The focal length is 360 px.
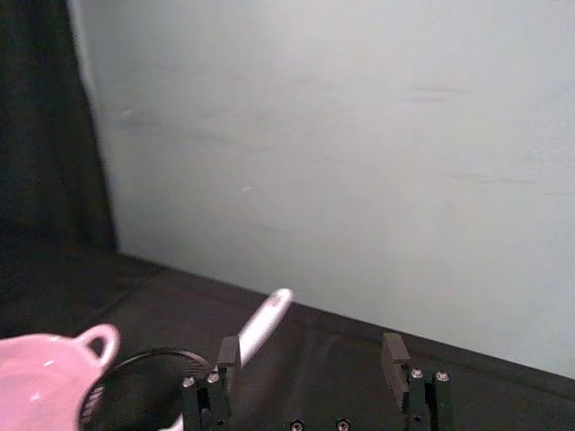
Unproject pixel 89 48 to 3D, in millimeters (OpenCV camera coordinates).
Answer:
(-471, -399, 835)

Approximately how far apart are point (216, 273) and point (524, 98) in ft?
2.534

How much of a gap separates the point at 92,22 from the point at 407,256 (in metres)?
0.883

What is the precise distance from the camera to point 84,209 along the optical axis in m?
0.938

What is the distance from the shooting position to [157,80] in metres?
0.800

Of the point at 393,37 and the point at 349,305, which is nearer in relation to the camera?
the point at 393,37

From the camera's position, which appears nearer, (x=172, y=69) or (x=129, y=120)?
(x=172, y=69)

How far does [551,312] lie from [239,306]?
2.049 feet

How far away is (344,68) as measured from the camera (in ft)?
2.147

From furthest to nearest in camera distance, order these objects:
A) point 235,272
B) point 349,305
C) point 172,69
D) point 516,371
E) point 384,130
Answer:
1. point 235,272
2. point 349,305
3. point 172,69
4. point 384,130
5. point 516,371

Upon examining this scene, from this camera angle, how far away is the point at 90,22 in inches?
31.81

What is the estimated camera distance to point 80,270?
1.778 feet

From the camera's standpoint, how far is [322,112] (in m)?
0.699

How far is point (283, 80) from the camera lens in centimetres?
70.2

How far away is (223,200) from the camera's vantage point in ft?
2.815

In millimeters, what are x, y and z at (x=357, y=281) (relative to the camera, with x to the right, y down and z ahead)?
(161, 150, 812)

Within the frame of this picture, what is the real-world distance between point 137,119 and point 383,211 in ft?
2.043

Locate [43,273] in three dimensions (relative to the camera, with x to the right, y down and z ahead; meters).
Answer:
(-0.370, 0.087, 0.532)

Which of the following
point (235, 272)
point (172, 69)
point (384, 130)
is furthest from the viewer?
point (235, 272)

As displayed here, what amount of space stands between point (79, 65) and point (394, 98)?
72.5 centimetres

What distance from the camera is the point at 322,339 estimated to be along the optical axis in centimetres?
43.5

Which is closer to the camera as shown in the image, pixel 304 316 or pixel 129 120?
pixel 304 316

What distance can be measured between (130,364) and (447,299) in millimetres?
678
